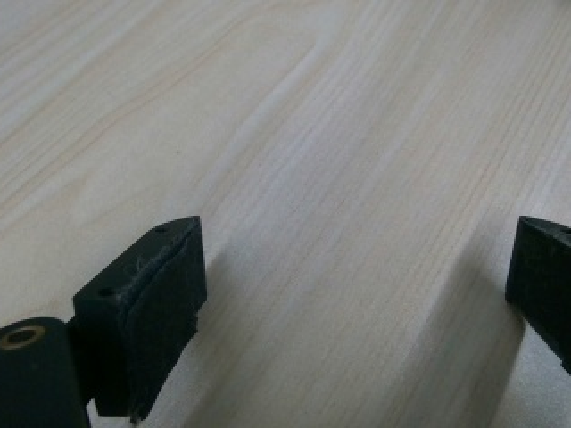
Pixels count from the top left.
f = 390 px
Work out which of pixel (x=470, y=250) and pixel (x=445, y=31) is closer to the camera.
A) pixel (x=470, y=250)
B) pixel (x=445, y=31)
A
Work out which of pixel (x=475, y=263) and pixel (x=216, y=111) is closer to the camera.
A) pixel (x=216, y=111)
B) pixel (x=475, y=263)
B
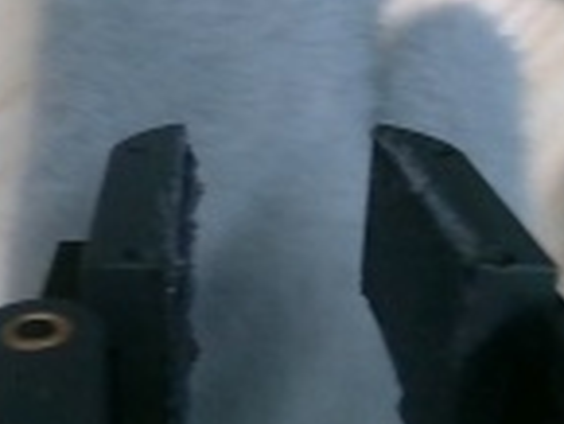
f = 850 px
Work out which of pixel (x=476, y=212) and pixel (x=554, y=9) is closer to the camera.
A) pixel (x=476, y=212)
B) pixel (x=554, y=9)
A
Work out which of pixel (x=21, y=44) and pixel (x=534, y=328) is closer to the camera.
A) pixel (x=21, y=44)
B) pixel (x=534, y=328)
B
